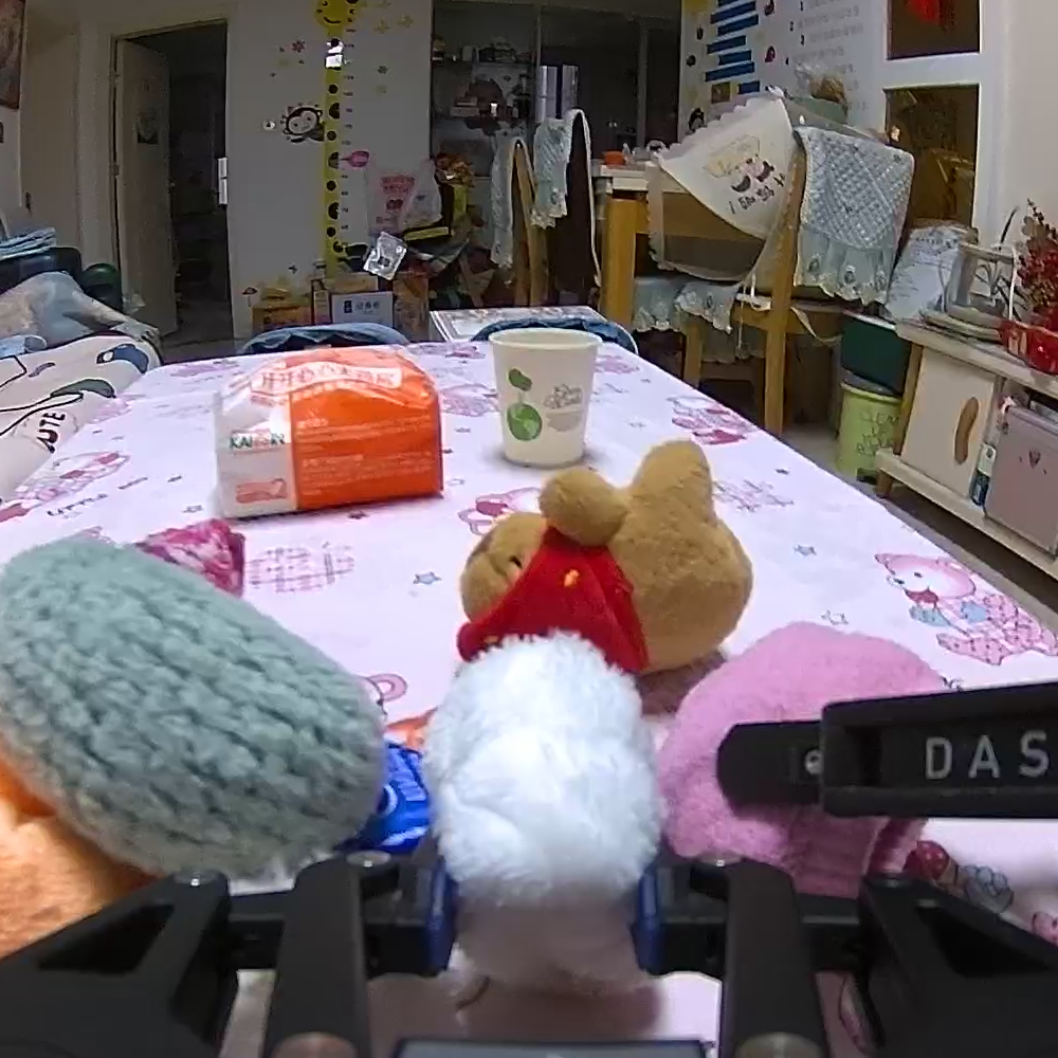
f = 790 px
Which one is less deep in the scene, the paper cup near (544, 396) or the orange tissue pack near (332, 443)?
the orange tissue pack
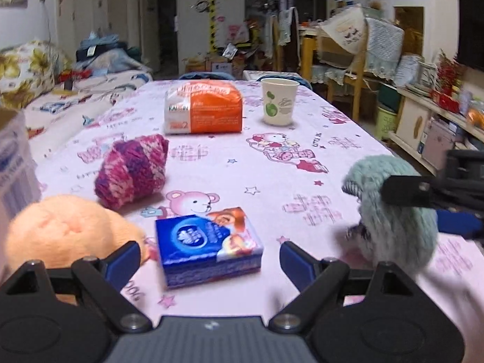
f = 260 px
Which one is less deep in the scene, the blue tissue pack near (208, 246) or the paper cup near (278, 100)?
the blue tissue pack
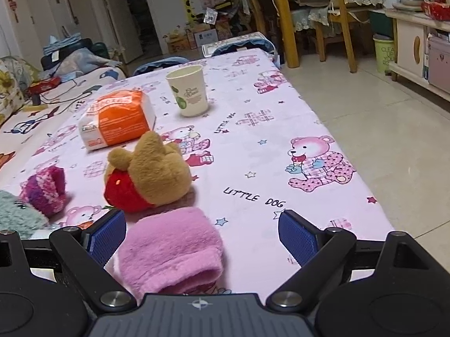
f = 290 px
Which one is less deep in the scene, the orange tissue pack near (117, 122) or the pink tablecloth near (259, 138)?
the pink tablecloth
